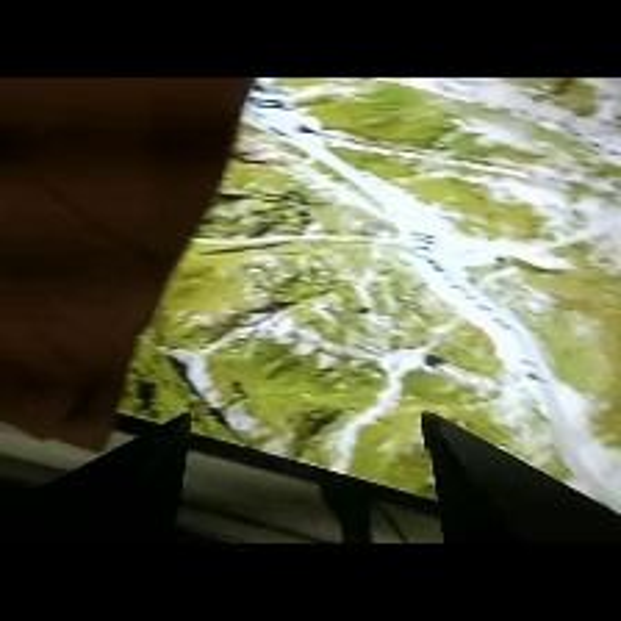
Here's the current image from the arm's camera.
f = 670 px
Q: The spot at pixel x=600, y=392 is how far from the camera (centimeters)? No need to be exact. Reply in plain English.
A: The estimated depth of the spot at pixel x=600, y=392 from the camera is 27 cm.
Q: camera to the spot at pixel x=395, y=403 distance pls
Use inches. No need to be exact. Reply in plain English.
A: The depth of the spot at pixel x=395, y=403 is 10 in.
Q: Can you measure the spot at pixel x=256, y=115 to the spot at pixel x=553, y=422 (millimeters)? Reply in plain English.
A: The distance separating the spot at pixel x=256, y=115 and the spot at pixel x=553, y=422 is roughly 169 mm.
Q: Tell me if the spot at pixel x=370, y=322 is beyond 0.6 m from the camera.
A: No.
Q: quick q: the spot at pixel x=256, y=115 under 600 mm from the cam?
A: Yes.
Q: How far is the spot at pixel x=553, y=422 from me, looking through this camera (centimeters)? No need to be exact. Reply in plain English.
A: In this image, the depth of the spot at pixel x=553, y=422 is roughly 26 cm.
